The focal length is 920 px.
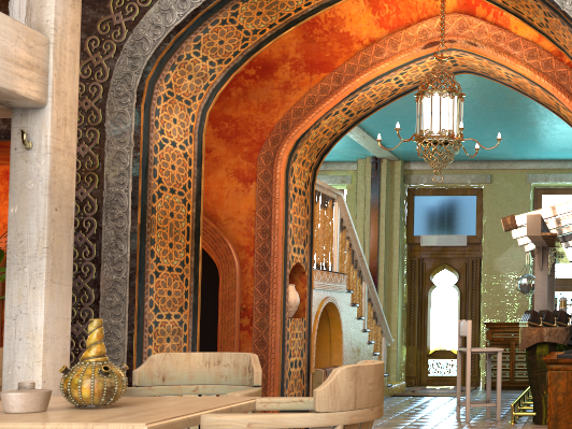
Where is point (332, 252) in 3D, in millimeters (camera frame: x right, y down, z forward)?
(634, 507, 12880)

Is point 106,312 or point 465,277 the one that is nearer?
point 106,312

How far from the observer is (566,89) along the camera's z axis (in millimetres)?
9817

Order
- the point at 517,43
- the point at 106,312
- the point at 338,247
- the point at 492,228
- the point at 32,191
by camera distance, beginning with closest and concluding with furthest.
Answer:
the point at 32,191 → the point at 106,312 → the point at 517,43 → the point at 338,247 → the point at 492,228

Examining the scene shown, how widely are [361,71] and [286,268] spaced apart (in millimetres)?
2351

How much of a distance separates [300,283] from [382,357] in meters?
4.68

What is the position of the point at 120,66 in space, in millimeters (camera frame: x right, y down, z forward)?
(-1191, -1105, 7741)

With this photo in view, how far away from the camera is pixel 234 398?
4085 millimetres

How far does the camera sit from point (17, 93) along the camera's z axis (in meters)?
5.29

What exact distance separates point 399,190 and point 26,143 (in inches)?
509

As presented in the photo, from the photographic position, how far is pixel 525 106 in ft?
43.2

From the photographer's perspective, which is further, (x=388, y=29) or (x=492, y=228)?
(x=492, y=228)

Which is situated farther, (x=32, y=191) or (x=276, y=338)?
(x=276, y=338)

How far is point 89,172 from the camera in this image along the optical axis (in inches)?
308

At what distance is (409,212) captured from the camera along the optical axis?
1830cm

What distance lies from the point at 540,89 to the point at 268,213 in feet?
10.9

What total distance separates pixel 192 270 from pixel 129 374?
129 centimetres

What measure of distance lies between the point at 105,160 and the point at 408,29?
4.04 meters

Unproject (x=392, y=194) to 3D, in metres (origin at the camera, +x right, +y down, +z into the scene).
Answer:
(2.01, -0.41, 17.99)

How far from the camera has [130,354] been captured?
756cm

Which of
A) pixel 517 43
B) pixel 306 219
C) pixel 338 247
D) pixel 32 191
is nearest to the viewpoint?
pixel 32 191

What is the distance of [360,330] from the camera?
13.9 meters

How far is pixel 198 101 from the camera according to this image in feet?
28.2
